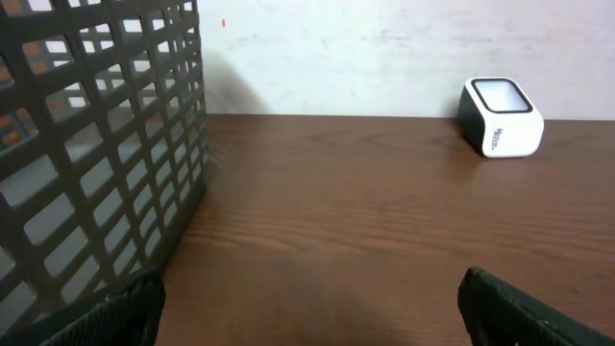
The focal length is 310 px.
The sideways correction needed to align the end effector with the basket at column 96, row 144 is 12 cm left.
